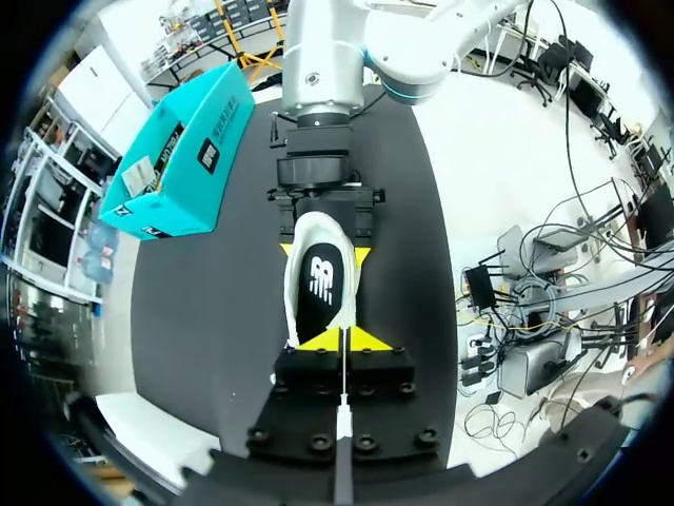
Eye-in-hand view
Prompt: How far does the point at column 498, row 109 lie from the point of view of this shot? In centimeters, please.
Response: 141.4 centimeters

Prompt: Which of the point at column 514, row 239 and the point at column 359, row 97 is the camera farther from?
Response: the point at column 514, row 239

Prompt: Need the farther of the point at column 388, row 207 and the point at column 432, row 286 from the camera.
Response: the point at column 388, row 207

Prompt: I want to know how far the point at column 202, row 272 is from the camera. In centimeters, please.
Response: 35.2 centimeters

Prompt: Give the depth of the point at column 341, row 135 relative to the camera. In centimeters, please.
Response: 20.9 centimeters

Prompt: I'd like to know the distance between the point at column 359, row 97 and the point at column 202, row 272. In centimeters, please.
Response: 37.8 centimeters

